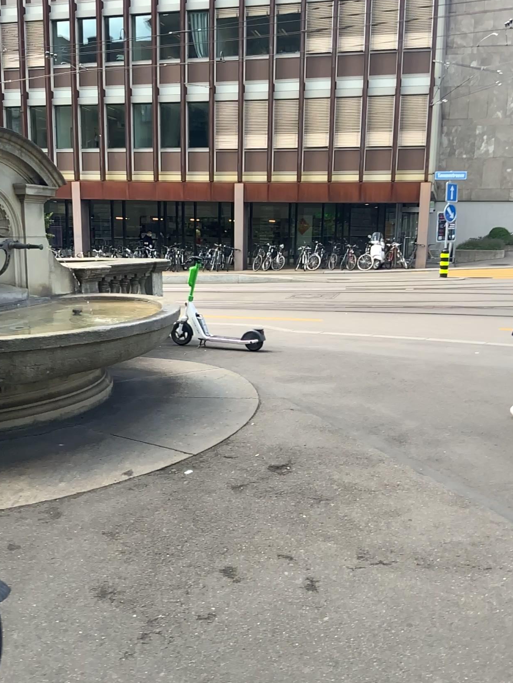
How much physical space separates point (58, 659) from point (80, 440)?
92.2 inches

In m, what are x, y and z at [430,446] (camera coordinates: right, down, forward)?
(1.18, 0.72, 4.44)

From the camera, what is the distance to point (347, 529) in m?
3.23

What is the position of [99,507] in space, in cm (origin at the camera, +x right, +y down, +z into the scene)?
(-82, 88, 347)

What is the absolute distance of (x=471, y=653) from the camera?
2.28 meters

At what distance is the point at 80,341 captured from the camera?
447cm

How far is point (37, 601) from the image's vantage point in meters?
2.63

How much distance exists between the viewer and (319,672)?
2196mm

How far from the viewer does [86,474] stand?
3.91m

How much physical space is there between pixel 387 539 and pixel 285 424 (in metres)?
1.84

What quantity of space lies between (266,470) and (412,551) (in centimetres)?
120

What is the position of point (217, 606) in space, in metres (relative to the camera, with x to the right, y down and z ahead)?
(-0.15, 1.04, 2.58)

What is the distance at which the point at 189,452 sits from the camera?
169 inches

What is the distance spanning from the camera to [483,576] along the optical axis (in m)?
2.79

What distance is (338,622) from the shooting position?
8.10 feet

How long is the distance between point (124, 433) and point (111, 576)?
190 centimetres
